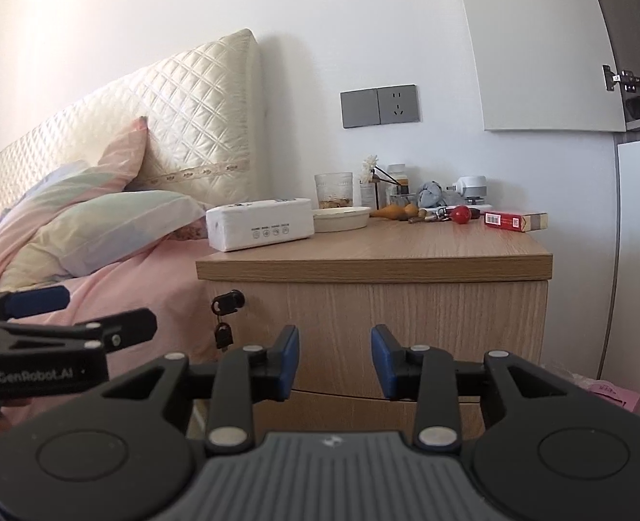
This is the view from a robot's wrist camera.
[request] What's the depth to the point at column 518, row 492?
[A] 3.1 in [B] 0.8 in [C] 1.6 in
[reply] [C]
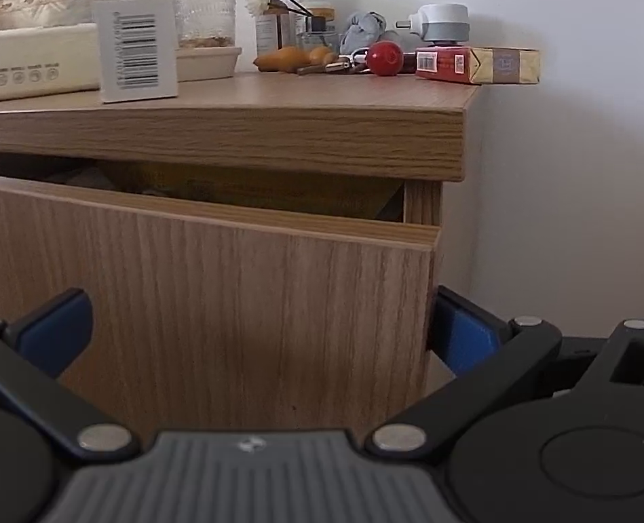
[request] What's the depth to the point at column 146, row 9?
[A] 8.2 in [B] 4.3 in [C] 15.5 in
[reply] [A]
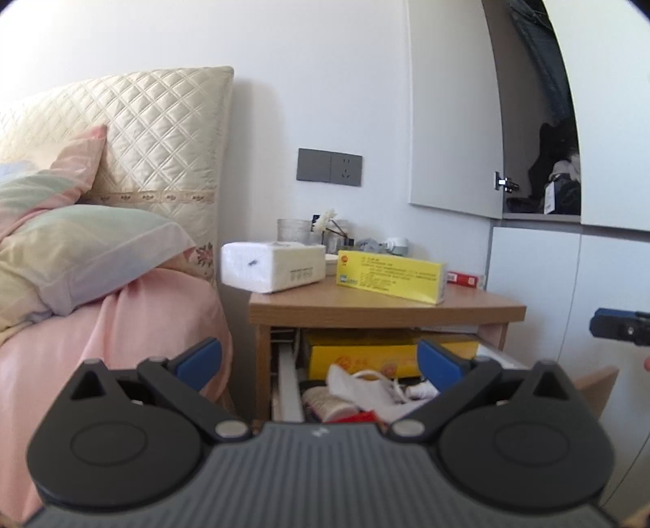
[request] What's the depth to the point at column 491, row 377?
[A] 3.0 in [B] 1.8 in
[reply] [A]
